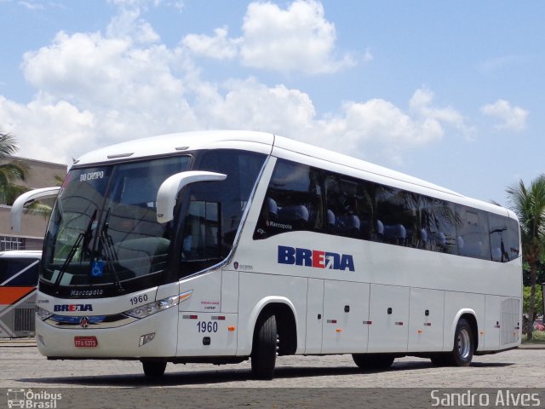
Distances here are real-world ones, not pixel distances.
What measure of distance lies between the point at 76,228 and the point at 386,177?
6.87 m

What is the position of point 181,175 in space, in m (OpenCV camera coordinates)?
(-1.20, -0.39, 13.16)

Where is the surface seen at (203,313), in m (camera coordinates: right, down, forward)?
(-0.97, 1.53, 13.88)

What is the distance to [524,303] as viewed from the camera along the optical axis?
69500 mm

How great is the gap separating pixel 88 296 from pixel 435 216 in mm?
9214

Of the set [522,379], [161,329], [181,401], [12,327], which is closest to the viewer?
[181,401]

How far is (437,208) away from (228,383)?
8215 millimetres

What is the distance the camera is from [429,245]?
20.2 m

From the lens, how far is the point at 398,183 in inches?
763

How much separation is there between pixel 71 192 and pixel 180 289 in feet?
8.42

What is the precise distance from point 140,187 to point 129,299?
1.67 m

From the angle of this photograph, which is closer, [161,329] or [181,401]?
[181,401]

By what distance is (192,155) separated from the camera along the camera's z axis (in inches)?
555

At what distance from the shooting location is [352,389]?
43.1 ft

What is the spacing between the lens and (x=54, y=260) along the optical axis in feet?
47.2

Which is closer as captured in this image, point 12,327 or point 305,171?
point 305,171

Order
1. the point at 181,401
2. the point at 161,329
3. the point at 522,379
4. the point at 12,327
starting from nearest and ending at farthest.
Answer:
the point at 181,401
the point at 161,329
the point at 522,379
the point at 12,327

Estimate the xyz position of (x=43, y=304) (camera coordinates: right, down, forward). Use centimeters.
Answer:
(-330, 144, 1424)

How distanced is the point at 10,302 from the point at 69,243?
2010 cm

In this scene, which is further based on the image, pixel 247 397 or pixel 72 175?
pixel 72 175

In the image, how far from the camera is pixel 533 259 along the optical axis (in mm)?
46469

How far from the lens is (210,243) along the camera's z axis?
46.0 ft

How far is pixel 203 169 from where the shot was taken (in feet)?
46.0
